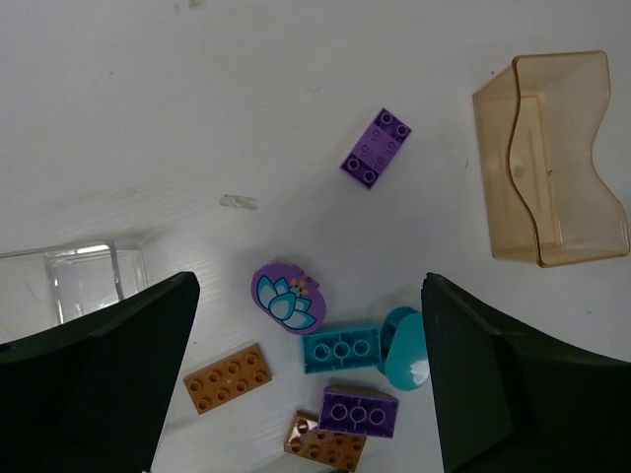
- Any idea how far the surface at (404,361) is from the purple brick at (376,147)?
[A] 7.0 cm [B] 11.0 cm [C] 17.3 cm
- [C] 17.3 cm
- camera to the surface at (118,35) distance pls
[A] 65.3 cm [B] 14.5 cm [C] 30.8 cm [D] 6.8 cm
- [C] 30.8 cm
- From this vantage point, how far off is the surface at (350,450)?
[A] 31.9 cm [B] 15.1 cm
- [A] 31.9 cm
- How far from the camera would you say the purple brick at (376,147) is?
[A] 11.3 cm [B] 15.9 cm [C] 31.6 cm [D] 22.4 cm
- [C] 31.6 cm
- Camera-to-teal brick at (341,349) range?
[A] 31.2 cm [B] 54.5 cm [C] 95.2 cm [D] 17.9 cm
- [A] 31.2 cm
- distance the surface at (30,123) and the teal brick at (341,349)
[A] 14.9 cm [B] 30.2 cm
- [B] 30.2 cm
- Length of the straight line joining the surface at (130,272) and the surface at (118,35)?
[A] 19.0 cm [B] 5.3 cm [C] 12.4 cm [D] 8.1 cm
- [A] 19.0 cm
